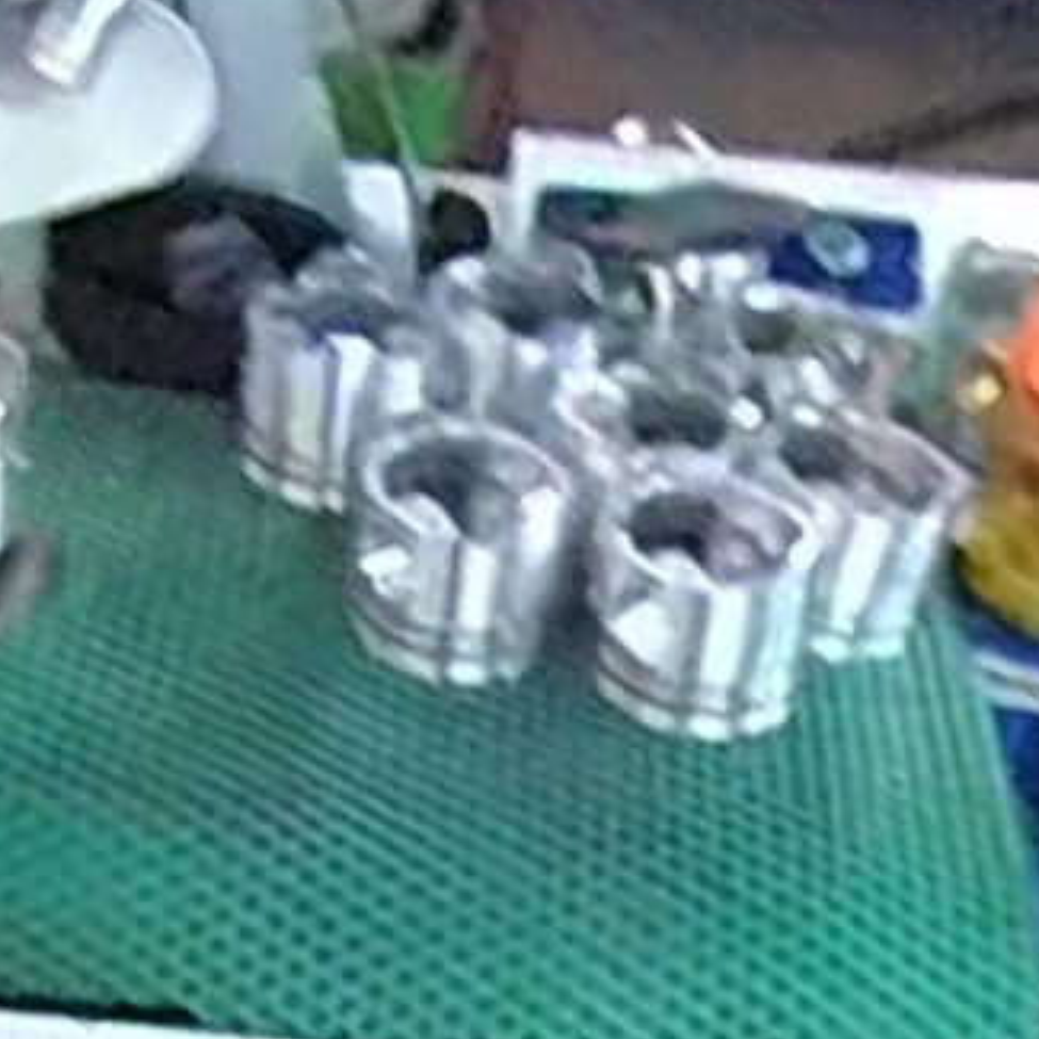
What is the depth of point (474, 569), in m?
1.03
